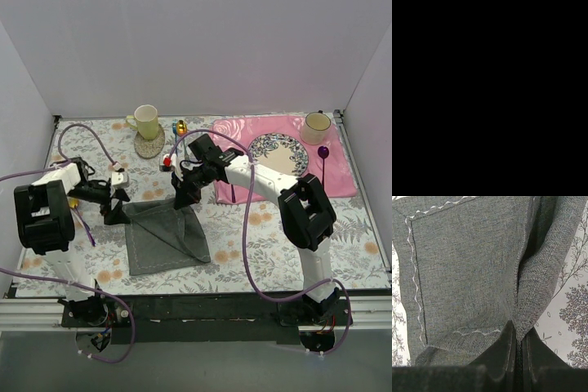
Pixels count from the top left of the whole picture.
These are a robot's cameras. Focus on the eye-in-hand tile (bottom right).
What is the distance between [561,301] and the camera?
22.4cm

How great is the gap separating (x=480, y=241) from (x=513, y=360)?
0.638 ft

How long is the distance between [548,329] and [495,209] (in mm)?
140

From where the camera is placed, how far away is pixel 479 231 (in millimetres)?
262

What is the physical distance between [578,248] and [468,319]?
13.7cm

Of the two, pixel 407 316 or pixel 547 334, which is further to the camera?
pixel 407 316

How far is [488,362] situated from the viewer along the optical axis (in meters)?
0.082

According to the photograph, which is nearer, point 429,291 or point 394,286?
point 429,291

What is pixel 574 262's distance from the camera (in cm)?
22.1

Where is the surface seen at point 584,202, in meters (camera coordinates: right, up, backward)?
(0.071, 0.069, -0.169)

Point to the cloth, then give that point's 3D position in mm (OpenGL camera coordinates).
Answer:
[468, 263], at (-23, 33, -265)

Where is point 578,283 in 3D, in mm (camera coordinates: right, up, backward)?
(86, 10, -219)

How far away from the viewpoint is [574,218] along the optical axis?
0.161m

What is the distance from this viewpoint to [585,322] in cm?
21.4

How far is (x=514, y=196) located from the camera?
0.806 ft

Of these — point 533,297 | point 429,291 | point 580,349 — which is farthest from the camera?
point 429,291

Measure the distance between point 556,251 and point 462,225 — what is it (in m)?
0.153

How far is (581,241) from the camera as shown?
220 millimetres
